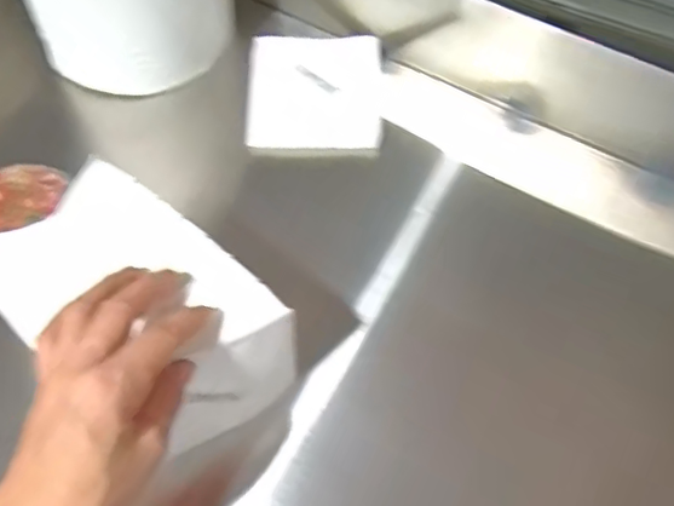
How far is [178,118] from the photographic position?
76.5 centimetres

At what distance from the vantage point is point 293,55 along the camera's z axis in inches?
25.61

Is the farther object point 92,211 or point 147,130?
point 147,130

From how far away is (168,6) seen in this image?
566 millimetres

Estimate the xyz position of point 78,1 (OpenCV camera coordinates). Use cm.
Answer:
(-21.9, -21.2, 58.0)

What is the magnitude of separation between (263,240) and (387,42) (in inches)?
14.52

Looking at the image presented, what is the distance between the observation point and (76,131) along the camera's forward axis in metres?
0.720

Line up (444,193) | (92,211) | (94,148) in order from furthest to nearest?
(444,193), (94,148), (92,211)

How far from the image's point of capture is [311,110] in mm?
625

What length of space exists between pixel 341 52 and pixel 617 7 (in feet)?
5.746

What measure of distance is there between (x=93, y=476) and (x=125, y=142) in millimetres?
504

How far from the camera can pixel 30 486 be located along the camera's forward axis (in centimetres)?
31.6

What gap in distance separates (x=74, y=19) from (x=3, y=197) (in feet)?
0.692

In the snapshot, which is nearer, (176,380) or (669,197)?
(176,380)

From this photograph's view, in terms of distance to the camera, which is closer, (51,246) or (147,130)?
(51,246)

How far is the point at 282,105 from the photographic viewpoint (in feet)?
2.060

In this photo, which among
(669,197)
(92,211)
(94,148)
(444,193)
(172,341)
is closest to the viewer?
(172,341)

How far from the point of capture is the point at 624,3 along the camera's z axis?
2.077m

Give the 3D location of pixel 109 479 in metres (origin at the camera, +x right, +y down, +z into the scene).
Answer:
(-0.106, 0.106, 0.320)

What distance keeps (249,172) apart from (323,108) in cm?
26.5

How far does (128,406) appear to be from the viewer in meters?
0.332

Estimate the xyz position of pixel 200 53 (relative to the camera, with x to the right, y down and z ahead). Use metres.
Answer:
(-0.126, -0.183, 0.634)

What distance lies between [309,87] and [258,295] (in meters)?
0.288
